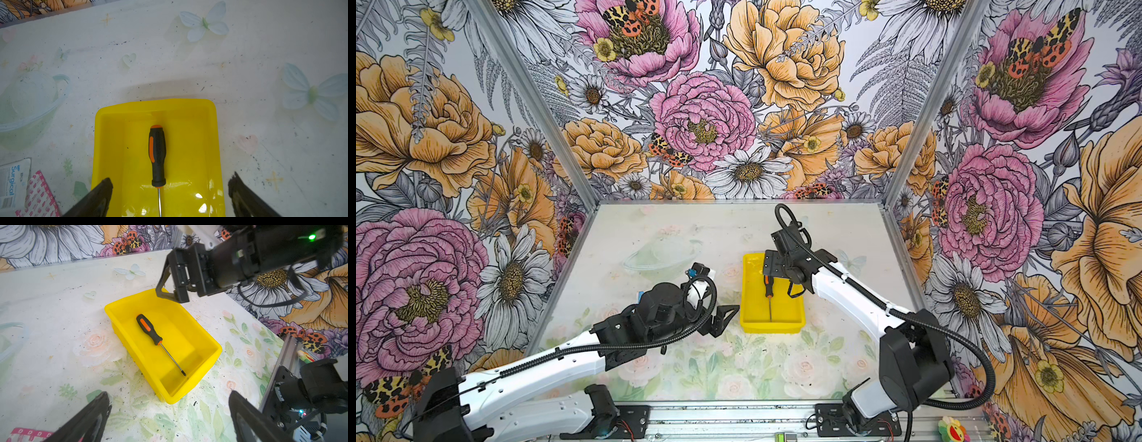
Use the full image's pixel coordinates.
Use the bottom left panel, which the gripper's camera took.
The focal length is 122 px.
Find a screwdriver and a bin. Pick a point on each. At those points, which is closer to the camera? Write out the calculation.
Screwdriver: at (149, 329), depth ≈ 32.4 cm
Bin: at (188, 341), depth ≈ 36.7 cm
Compare the depths: 32.4 < 36.7
Answer: screwdriver
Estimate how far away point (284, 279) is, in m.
0.479
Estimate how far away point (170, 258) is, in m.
0.166
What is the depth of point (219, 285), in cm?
18.0
